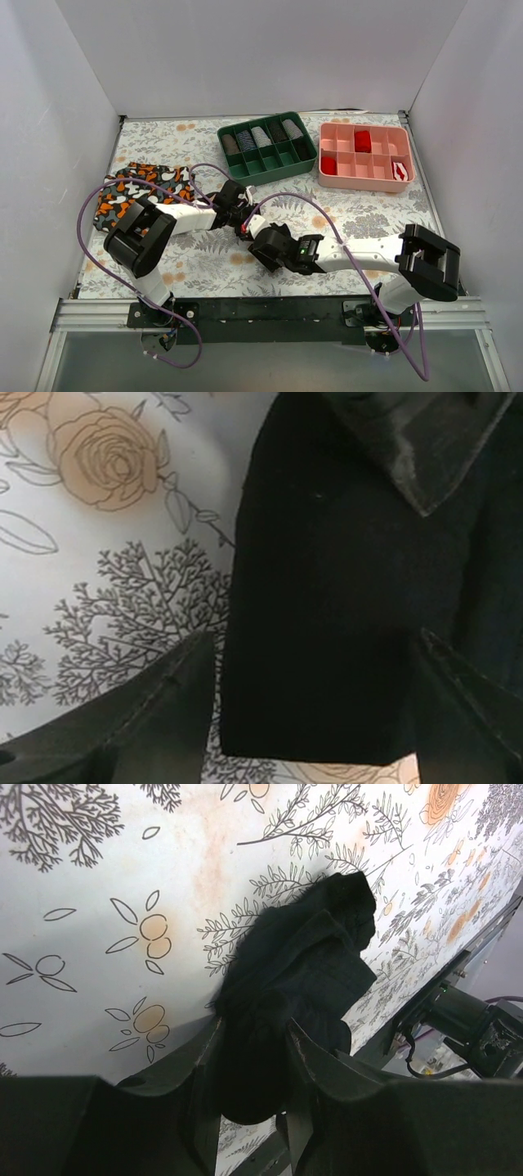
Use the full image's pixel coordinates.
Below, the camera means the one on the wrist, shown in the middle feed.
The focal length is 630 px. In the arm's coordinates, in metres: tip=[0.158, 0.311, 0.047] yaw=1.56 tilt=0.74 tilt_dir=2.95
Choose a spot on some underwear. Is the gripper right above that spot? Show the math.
Underwear: at (316, 638)
Going straight down, the gripper lands at: (304, 636)
Error right in the picture ≈ 0.003 m
Error up in the picture ≈ -0.001 m
Picture right, in the arm's axes = (cos(yaw), sin(yaw)) = (cos(1.56), sin(1.56)) = (0.011, 1.000)
Picture up, in the arm's axes = (-sin(yaw), cos(yaw)) = (-1.000, 0.011)
Move = error right × picture right + error up × picture up = 0.003 × (0.011, 1.000) + (-0.001) × (-1.000, 0.011) = (0.001, 0.003) m
New position = tip + move = (0.158, 0.311) + (0.001, 0.003) = (0.159, 0.314) m
Length of the move = √(0.001² + 0.003²) = 0.003 m
Lined up (within 0.02 m)? 0.003 < 0.02, so yes
